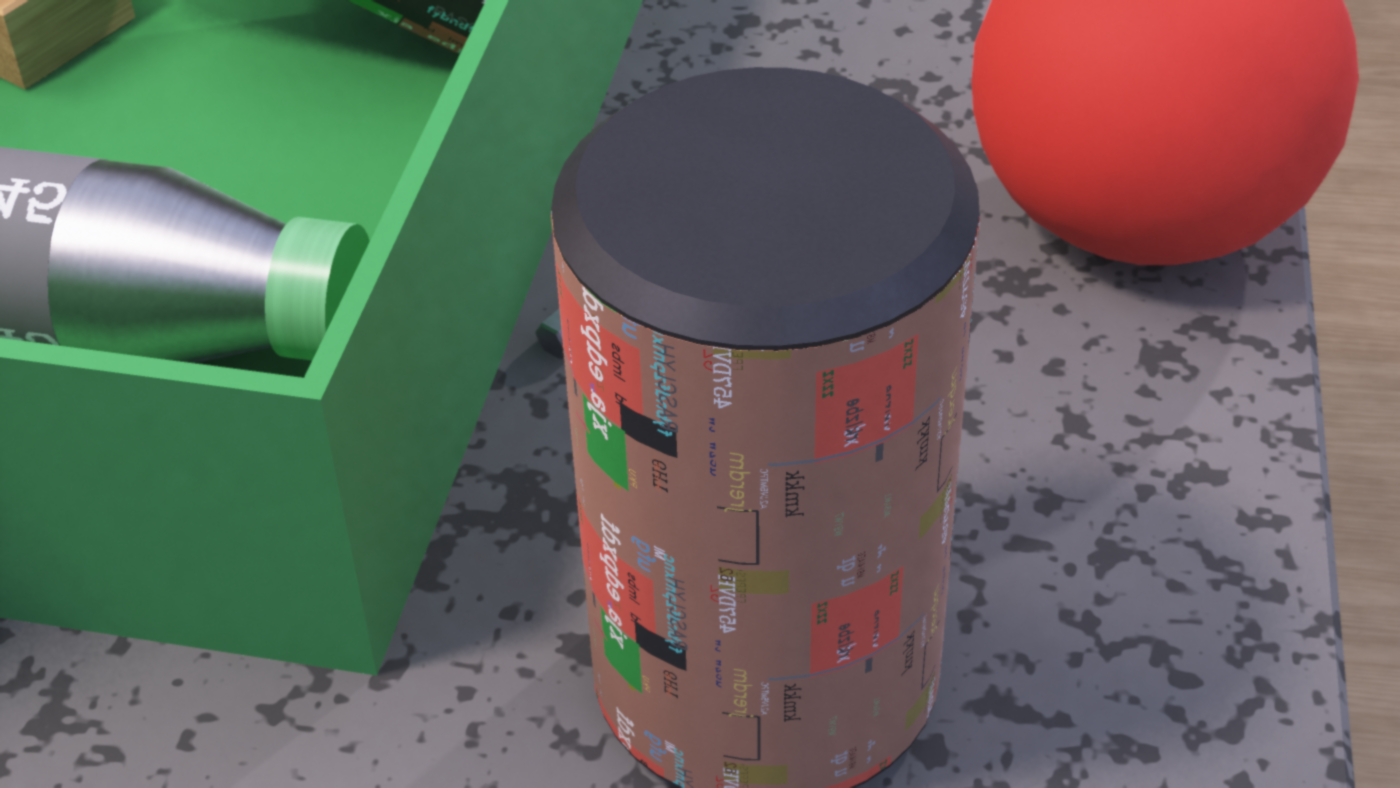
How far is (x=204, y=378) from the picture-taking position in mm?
372

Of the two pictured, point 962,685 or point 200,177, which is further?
point 200,177

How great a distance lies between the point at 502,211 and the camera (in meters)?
0.468

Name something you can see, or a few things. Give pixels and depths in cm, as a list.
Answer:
- bottle (160,263): 44.8 cm

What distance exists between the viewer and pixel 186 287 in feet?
1.472

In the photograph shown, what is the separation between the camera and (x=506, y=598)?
433mm

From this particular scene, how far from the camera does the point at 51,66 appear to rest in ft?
1.826

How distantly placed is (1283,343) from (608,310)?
8.46 inches

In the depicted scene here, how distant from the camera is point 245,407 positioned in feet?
1.223

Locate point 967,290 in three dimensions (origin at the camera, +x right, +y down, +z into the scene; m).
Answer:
(0.041, -0.016, 0.332)

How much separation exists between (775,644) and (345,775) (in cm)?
9.5

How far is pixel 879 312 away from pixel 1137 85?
15.6cm

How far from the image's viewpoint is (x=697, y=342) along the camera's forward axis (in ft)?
1.028

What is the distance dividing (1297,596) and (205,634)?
214 mm

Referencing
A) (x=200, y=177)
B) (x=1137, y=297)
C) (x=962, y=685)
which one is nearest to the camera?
(x=962, y=685)

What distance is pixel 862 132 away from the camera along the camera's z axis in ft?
1.115

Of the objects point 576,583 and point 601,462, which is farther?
point 576,583

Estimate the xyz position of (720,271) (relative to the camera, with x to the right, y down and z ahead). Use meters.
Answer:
(0.003, -0.018, 0.317)
